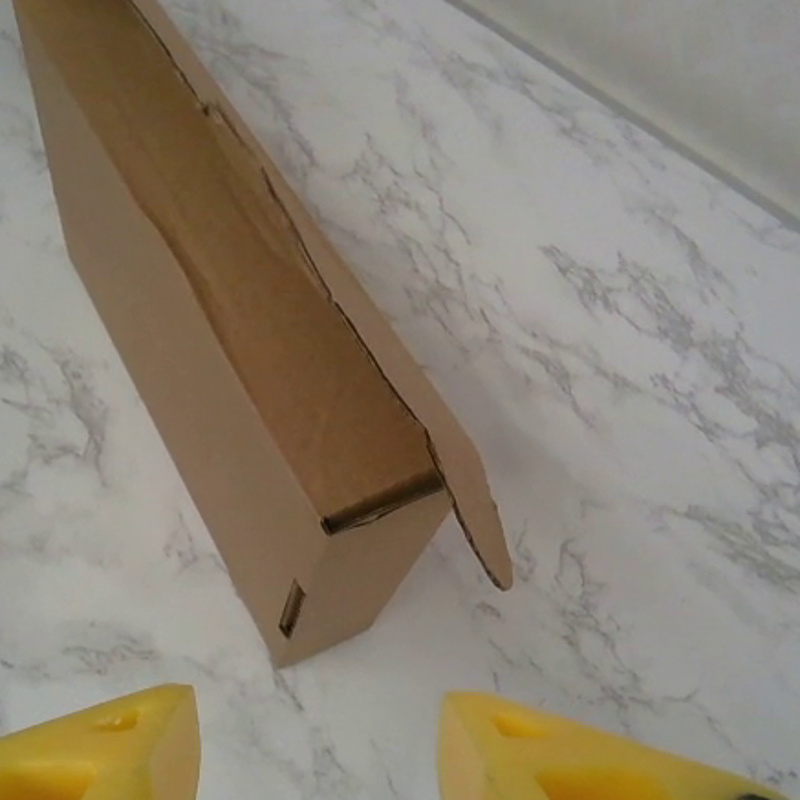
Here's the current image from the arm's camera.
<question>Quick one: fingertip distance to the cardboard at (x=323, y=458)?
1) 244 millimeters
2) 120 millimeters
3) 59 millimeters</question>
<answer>2</answer>
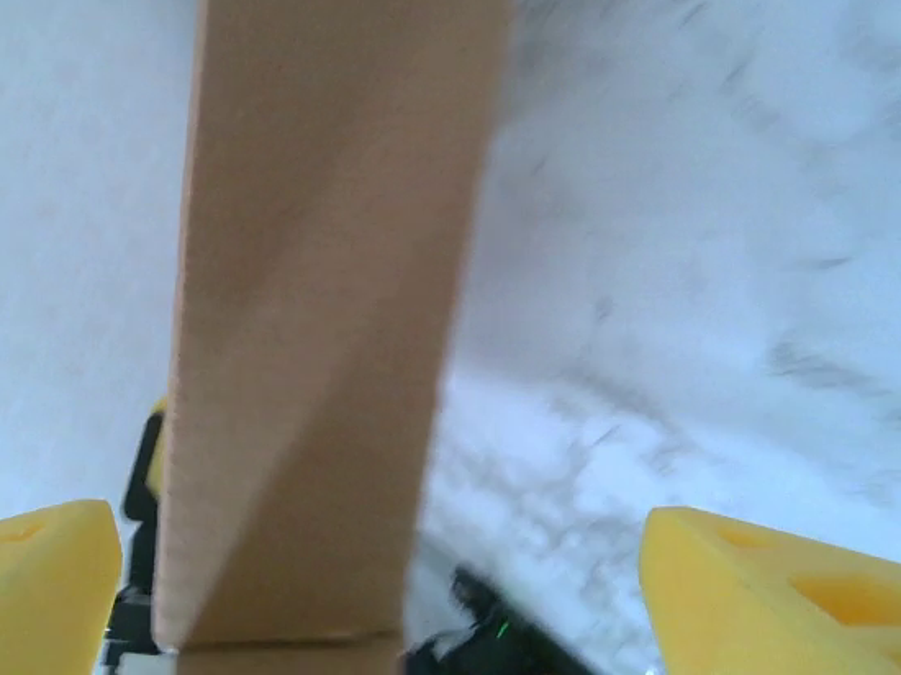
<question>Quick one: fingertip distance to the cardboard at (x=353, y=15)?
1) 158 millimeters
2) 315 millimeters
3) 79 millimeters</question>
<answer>3</answer>
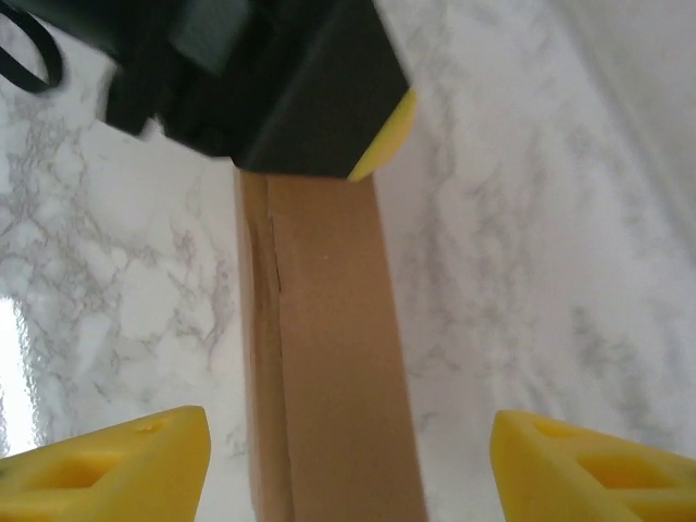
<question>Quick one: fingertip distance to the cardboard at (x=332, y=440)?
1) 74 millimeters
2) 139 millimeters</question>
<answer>1</answer>
